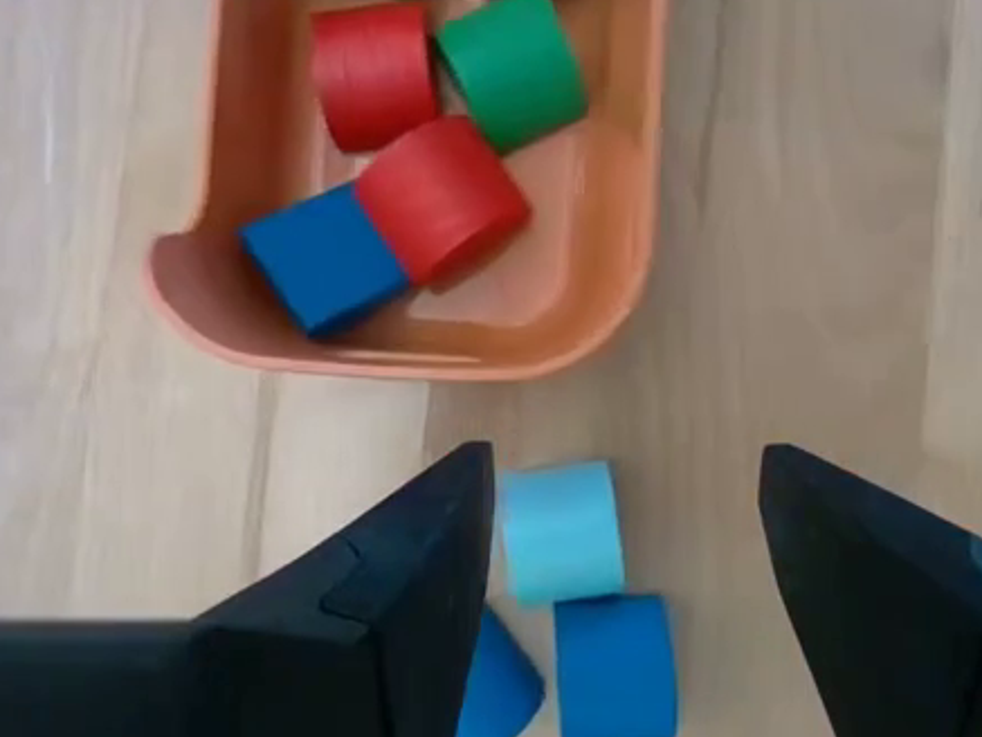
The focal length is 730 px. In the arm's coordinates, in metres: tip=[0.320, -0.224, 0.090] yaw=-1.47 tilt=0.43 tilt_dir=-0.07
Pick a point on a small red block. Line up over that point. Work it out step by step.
Small red block: at (441, 196)
Spot straight below the gripper: (570, 452)
Gap right in the image ≈ -0.034 m
Gap up in the image ≈ 0.063 m
Image right, in the arm's axes = (cos(yaw), sin(yaw)) = (cos(-1.47), sin(-1.47)) = (0.101, -0.995)
Image up, in the arm's axes = (-sin(yaw), cos(yaw)) = (0.995, 0.101)
Move = gap right × image right + gap up × image up = -0.034 × (0.101, -0.995) + 0.063 × (0.995, 0.101) = (0.059, 0.040) m
Goal = tip + move = (0.320, -0.224) + (0.059, 0.040) = (0.379, -0.184) m
Distance to move = √(0.059² + 0.040²) = 0.071 m
Lined up already (within 0.02 m)? 0.071 ≥ 0.02, so no
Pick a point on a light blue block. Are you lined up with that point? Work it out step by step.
Light blue block: at (556, 499)
Spot straight below the gripper: (570, 452)
Gap right in the image ≈ -0.005 m
Gap up in the image ≈ -0.012 m
Image right, in the arm's axes = (cos(yaw), sin(yaw)) = (cos(-1.47), sin(-1.47)) = (0.101, -0.995)
Image up, in the arm's axes = (-sin(yaw), cos(yaw)) = (0.995, 0.101)
Move = gap right × image right + gap up × image up = -0.005 × (0.101, -0.995) + (-0.012) × (0.995, 0.101) = (-0.012, 0.004) m
Goal = tip + move = (0.320, -0.224) + (-0.012, 0.004) = (0.308, -0.220) m
Distance to move = √((-0.012)² + 0.004²) = 0.013 m
Lined up (within 0.02 m)? 0.013 < 0.02, so yes
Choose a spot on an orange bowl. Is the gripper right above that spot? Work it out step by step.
Orange bowl: at (511, 322)
Spot straight below the gripper: (570, 452)
Gap right in the image ≈ -0.016 m
Gap up in the image ≈ 0.036 m
Image right, in the arm's axes = (cos(yaw), sin(yaw)) = (cos(-1.47), sin(-1.47)) = (0.101, -0.995)
Image up, in the arm's axes = (-sin(yaw), cos(yaw)) = (0.995, 0.101)
Move = gap right × image right + gap up × image up = -0.016 × (0.101, -0.995) + 0.036 × (0.995, 0.101) = (0.034, 0.020) m
Goal = tip + move = (0.320, -0.224) + (0.034, 0.020) = (0.354, -0.204) m
Distance to move = √(0.034² + 0.020²) = 0.039 m
Lined up (within 0.02 m)? 0.039 ≥ 0.02, so no
